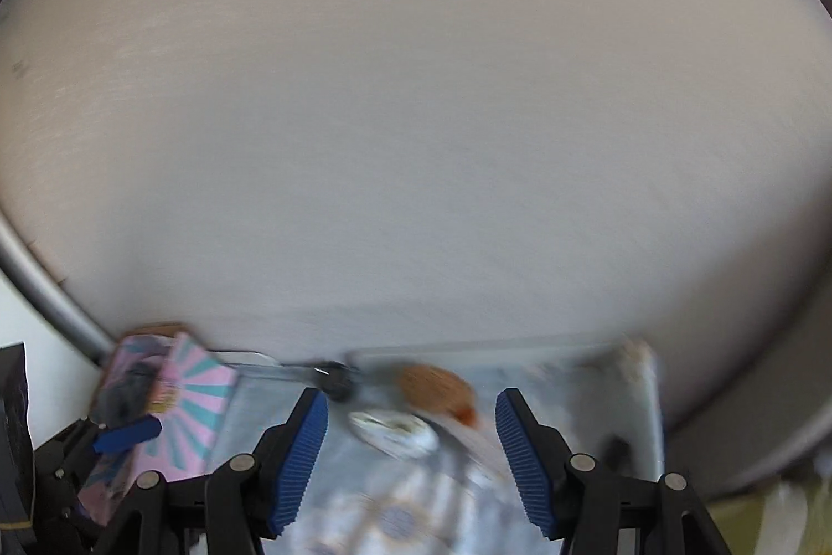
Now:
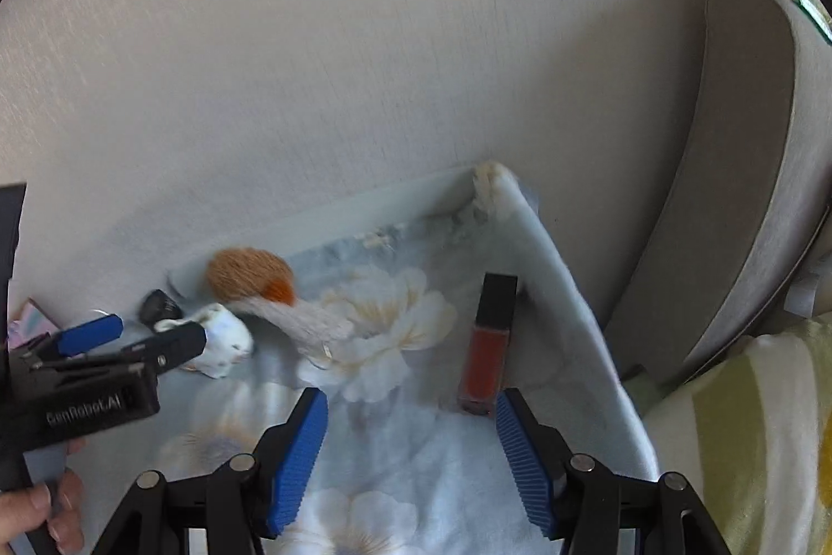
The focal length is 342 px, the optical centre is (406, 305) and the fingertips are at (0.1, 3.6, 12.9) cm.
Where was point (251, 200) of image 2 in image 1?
[448, 325]
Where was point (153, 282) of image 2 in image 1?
[331, 352]
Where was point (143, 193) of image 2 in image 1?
[349, 300]
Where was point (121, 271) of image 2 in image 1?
[299, 337]
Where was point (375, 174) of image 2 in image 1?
[552, 330]
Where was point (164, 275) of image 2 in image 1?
[344, 350]
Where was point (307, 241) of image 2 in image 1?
[485, 362]
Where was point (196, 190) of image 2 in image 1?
[402, 310]
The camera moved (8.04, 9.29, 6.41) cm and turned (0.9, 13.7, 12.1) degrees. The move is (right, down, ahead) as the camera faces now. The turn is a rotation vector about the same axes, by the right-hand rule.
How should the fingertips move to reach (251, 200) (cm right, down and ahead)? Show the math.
Same point in image 1: (448, 325)
Lens distortion: too large to triangulate
Depth by eye: about 20.2 cm
Right of the camera: about -10.3 cm
Down from the camera: about -6.9 cm
Offset = (right, down, depth) - fingertips = (-10.3, -6.9, 20.2) - (0.1, 3.6, 12.9) = (-10.4, -10.5, 7.3) cm
Would the fingertips close on that exact spot? no
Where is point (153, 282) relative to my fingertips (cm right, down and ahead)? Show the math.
Same point in image 1: (331, 352)
Lens distortion: too large to triangulate
Depth by eye: about 22.8 cm
Right of the camera: about -21.3 cm
Down from the camera: about -2.0 cm
Offset = (right, down, depth) - fingertips = (-21.3, -2.0, 22.8) - (0.1, 3.6, 12.9) = (-21.4, -5.6, 9.9) cm
Would the fingertips close on that exact spot? no
